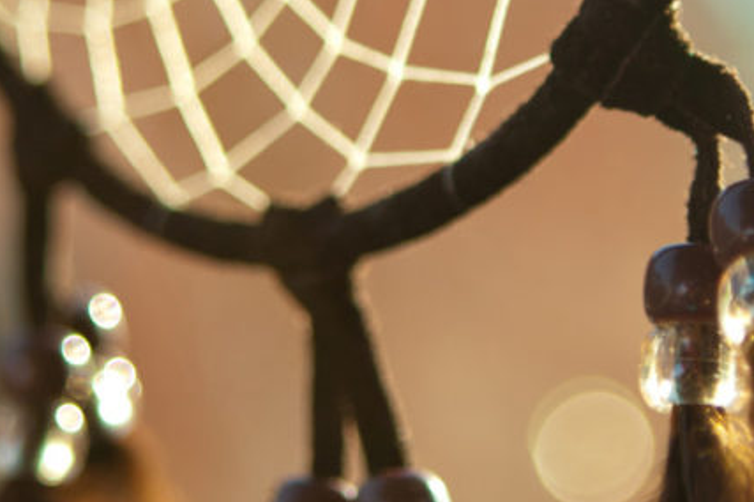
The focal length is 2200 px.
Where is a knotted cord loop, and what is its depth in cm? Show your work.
Location: (332, 336)
Endpoints: (297, 209), (371, 471)
Size in the image = sqrt((371 - 297)**2 + (471 - 209)**2) = 272 px
Real size ~ 2.5 cm
Depth = focal length * real size / size in the image = 2200 * 2.5 / 272 = 20.2 cm
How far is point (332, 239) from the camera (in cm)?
19.8
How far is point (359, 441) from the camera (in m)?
0.205
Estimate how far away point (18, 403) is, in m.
0.229
